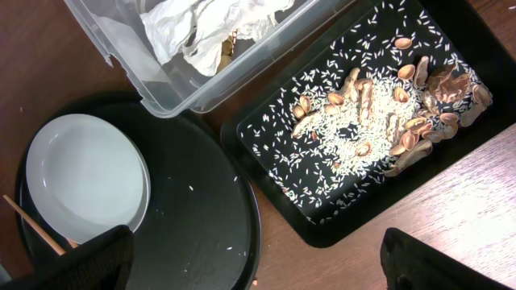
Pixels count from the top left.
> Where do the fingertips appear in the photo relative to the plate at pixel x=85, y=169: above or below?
below
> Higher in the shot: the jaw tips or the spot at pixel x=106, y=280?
the jaw tips
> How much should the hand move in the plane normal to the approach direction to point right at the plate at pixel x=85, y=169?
left: 24.5cm, down: 11.5cm
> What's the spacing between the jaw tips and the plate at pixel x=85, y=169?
about 36.7cm
